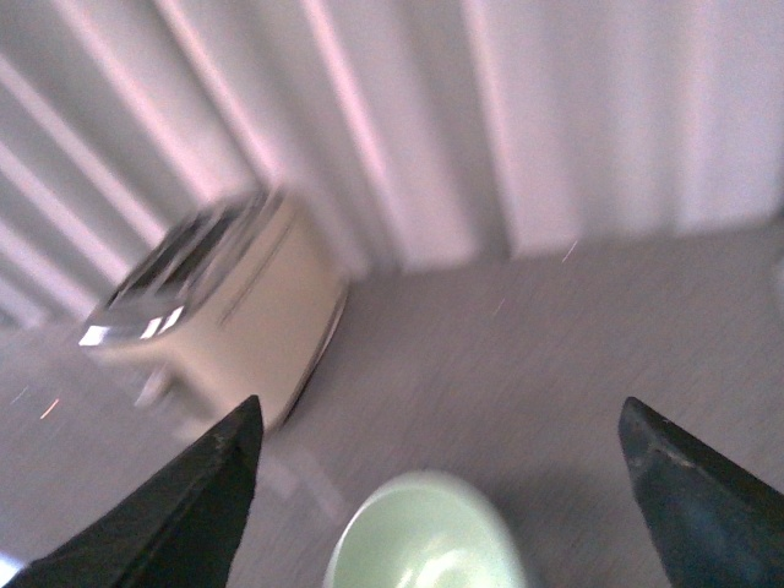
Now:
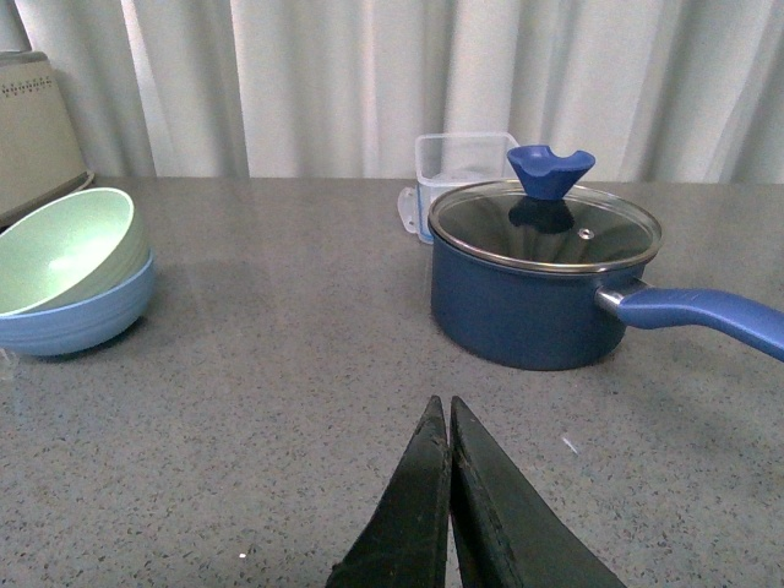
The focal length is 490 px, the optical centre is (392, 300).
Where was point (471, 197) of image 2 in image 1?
out of view
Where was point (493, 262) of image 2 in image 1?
out of view
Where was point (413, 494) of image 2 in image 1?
on the gripper
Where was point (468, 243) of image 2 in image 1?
out of view
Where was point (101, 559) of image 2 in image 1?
out of view
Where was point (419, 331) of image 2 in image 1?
out of view
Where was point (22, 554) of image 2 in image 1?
out of view
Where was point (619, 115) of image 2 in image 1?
out of view
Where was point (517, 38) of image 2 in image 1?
out of view
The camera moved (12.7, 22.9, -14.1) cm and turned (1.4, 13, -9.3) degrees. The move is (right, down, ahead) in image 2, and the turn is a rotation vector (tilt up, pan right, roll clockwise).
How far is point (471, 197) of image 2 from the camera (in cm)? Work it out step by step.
In image 1: out of view, so can't triangulate
Depth ≈ 39.9 cm
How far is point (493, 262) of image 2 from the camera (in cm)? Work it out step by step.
In image 1: out of view, so can't triangulate
Depth ≈ 31.2 cm
